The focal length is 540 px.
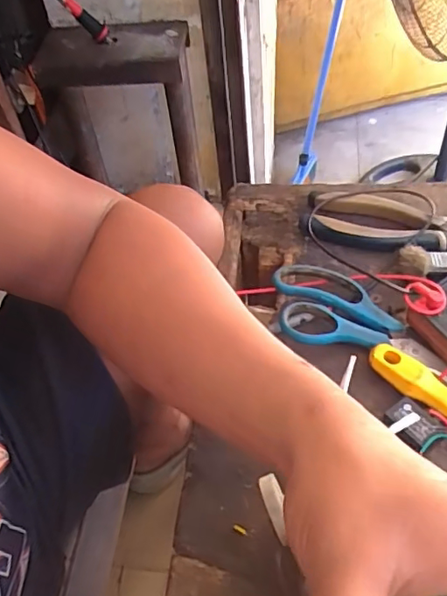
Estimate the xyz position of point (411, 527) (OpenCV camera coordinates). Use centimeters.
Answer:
(6.3, 7.7, 18.3)

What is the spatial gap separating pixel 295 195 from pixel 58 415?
12.89 inches

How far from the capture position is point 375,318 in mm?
449

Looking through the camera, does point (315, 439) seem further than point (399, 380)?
No

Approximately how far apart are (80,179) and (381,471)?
0.911 ft

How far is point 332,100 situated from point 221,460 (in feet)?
5.262

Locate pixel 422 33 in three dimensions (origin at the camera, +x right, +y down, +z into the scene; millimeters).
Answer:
(432, -573, 1177)

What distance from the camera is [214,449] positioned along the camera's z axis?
0.408m

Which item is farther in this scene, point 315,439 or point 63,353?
point 63,353

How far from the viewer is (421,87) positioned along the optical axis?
69.87 inches

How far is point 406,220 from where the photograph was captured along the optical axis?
522 mm

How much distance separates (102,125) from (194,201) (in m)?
0.824

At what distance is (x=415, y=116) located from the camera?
184.3 cm

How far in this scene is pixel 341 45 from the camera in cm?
161.3

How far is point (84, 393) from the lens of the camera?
0.519 meters

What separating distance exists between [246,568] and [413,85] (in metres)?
1.756

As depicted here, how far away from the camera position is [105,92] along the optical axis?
3.927ft

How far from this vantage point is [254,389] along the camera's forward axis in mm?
271

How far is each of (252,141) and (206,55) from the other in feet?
0.651

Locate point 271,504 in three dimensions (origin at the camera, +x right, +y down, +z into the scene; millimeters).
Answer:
(28, 119, 312)

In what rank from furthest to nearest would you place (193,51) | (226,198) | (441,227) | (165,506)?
(193,51) > (165,506) > (226,198) > (441,227)

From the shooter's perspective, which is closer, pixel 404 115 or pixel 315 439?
pixel 315 439

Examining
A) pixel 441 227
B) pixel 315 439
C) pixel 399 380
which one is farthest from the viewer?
pixel 441 227
